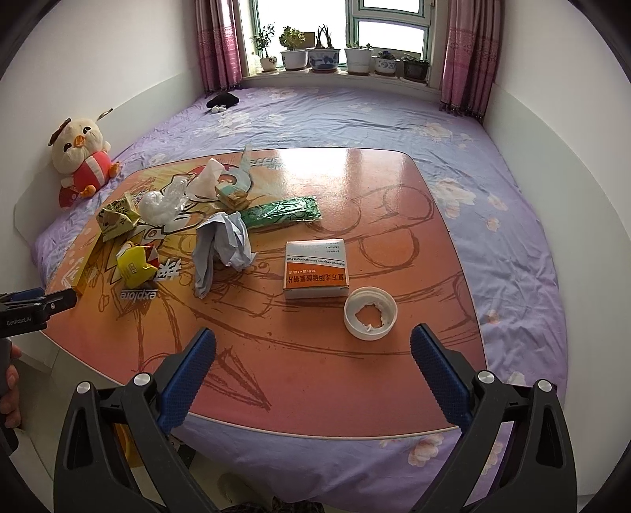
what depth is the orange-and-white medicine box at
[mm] 186 mm
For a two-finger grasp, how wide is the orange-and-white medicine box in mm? 48 mm
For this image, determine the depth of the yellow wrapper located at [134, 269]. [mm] 184 mm
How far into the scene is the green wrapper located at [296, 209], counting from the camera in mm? 244 mm
